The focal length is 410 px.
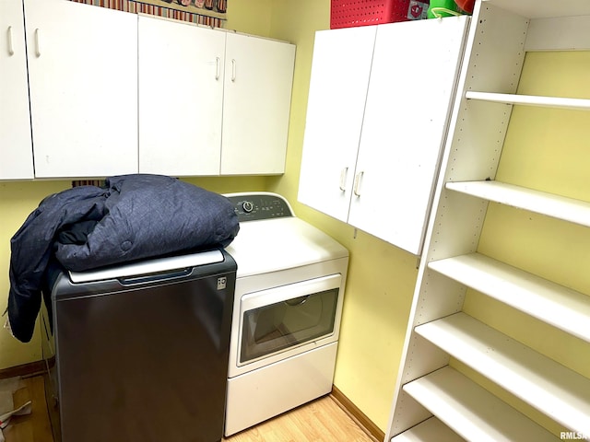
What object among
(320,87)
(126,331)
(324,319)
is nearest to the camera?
(126,331)

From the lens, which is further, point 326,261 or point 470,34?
point 326,261

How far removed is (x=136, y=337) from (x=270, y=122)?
142 cm

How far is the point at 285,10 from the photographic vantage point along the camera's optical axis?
244cm

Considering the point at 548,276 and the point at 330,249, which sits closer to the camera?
the point at 548,276

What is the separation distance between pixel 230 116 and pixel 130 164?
59 centimetres

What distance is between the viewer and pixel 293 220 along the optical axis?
96.4 inches

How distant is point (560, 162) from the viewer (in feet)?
4.43

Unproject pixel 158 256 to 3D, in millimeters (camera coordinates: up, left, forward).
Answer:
(-137, 530, 1585)

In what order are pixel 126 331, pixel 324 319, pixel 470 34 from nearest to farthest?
pixel 470 34
pixel 126 331
pixel 324 319

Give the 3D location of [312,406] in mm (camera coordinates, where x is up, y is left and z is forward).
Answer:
(-1050, -96, 2314)

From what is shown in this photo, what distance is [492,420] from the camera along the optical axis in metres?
1.46

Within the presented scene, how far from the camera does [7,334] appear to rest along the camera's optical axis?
7.28 feet

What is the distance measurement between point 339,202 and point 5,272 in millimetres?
1746

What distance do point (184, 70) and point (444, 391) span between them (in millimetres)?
1873

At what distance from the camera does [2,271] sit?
2.09 m

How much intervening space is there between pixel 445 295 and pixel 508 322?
0.24m

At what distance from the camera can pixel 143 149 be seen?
81.0 inches

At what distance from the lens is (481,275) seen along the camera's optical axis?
1.39 m

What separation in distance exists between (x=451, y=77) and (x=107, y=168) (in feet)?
5.18

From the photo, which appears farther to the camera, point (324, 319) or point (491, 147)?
point (324, 319)

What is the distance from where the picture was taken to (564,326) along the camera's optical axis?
43.8 inches

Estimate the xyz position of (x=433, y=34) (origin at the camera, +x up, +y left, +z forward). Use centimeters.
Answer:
(62, -46, 136)
